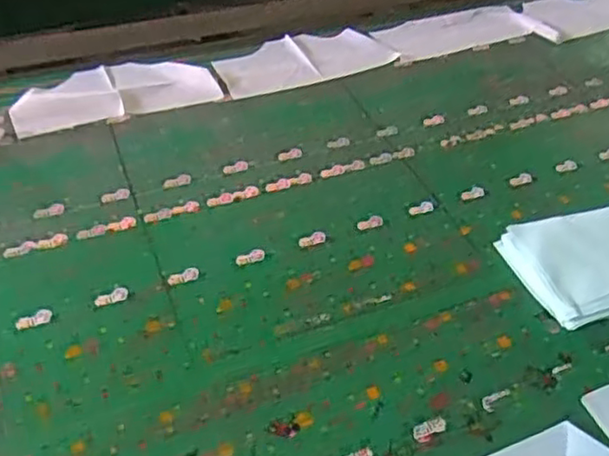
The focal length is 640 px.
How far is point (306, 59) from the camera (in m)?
1.006
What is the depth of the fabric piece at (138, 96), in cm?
91.6
